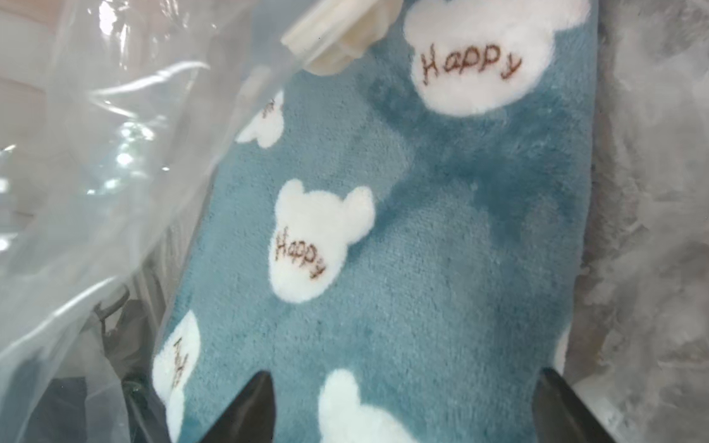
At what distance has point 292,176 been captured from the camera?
23.4 centimetres

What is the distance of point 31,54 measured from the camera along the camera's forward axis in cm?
47.7

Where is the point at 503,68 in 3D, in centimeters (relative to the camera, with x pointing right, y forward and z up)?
(5.5, 14.5, 5.3)

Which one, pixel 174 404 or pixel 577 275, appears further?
pixel 174 404

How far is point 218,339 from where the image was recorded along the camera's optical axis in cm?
24.6

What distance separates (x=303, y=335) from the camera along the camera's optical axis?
201mm

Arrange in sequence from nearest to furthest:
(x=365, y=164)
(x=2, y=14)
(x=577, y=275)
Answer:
(x=577, y=275), (x=365, y=164), (x=2, y=14)

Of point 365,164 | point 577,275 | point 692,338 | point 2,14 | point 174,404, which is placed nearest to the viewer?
point 692,338

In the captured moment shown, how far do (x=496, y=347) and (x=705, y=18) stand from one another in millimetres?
124

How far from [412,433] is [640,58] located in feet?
0.474

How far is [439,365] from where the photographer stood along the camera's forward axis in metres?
0.147

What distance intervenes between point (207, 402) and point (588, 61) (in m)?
0.226

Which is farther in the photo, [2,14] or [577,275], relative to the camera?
[2,14]

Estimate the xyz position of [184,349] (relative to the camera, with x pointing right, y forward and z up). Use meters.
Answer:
(-0.094, 0.270, -0.065)

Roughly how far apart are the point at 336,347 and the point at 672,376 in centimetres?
11.9

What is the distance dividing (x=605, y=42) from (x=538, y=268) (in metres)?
0.085

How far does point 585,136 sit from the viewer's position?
0.431 ft

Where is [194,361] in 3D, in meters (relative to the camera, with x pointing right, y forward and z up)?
(-0.084, 0.256, -0.068)

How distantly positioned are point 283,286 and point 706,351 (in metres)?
0.170

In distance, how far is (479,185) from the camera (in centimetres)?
14.9

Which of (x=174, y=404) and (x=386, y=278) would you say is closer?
(x=386, y=278)

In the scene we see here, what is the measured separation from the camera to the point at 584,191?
0.132 meters

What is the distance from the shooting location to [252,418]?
87 mm
